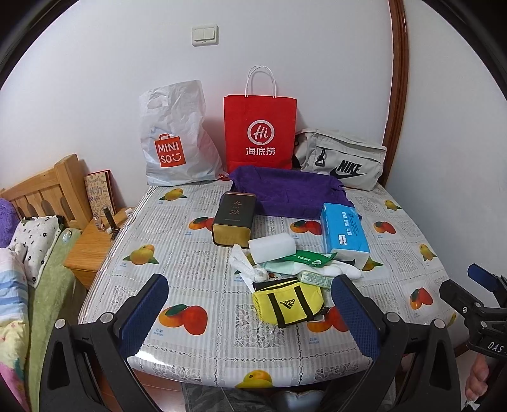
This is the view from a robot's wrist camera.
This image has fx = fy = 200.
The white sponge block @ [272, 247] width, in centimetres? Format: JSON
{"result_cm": 4.7}
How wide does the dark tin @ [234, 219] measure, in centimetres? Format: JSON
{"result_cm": 7.8}
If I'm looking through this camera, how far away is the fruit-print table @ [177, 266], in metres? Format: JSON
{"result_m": 0.364}
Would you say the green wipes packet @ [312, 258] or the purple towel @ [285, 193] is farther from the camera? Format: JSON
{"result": "purple towel"}
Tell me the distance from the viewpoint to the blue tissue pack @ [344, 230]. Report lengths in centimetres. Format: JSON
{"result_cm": 37.2}
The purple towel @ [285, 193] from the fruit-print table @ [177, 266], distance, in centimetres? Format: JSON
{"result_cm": 36.4}
